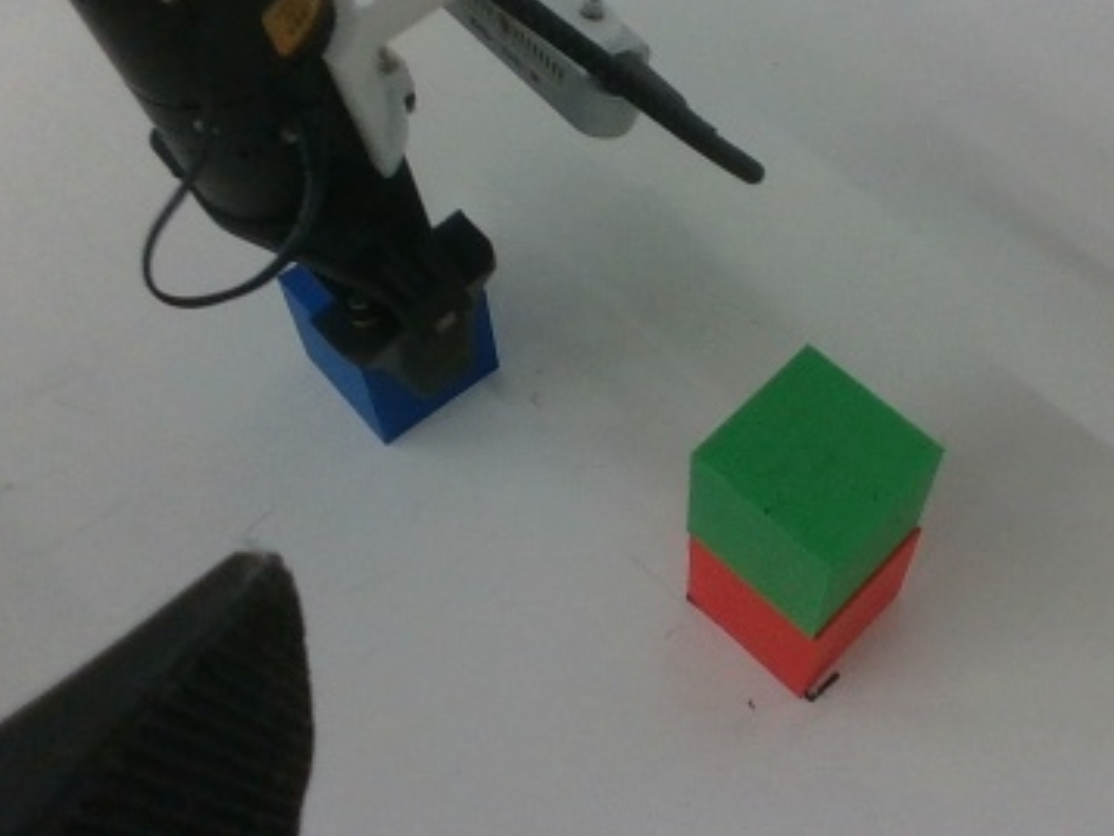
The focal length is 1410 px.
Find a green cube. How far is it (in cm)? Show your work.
Position in the image: (815, 472)
Endpoints: (735, 417), (888, 554)
Apparent size = sqrt((888 - 735)**2 + (554 - 417)**2) = 205 px
True size ~ 5.7 cm
Depth = focal length * true size / apparent size = 1410 * 5.7 / 205 = 39.2 cm
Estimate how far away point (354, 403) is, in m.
0.497
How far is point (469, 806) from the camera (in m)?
0.432
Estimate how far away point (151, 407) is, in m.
0.506
